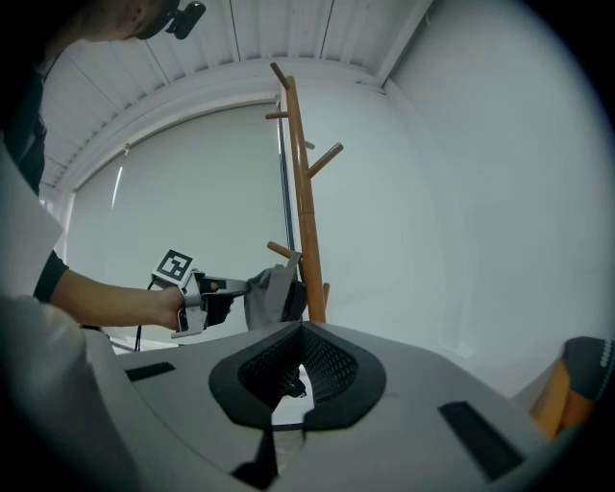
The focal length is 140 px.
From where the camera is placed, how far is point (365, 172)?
0.712 metres

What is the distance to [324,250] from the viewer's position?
658mm

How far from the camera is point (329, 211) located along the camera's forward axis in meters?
0.675

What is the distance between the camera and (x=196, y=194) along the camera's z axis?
787 mm

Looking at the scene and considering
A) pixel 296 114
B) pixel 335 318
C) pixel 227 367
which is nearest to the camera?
pixel 227 367

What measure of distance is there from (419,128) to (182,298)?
1433 millimetres

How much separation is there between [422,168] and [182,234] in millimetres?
1647

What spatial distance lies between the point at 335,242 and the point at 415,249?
0.487m

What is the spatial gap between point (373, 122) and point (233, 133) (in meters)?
0.985

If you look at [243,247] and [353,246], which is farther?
[243,247]

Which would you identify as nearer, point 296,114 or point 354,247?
point 296,114

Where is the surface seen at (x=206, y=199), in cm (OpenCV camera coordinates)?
(-65.4, -29.7, 79.5)

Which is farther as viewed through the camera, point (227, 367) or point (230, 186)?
point (230, 186)

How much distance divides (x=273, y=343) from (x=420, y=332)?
1.099 m

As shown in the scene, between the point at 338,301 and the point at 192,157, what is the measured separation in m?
1.344

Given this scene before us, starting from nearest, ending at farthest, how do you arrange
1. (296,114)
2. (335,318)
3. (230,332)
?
(296,114) → (335,318) → (230,332)

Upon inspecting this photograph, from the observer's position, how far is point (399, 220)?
715 millimetres

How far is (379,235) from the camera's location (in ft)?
2.281

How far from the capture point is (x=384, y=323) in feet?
2.236

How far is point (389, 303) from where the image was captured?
68.8 centimetres

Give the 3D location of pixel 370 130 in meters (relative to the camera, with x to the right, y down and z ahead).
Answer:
(0.397, -0.739, 0.742)

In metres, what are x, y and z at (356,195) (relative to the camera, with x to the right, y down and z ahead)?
(0.243, -0.255, 0.696)

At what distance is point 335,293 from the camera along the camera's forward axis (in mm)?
654
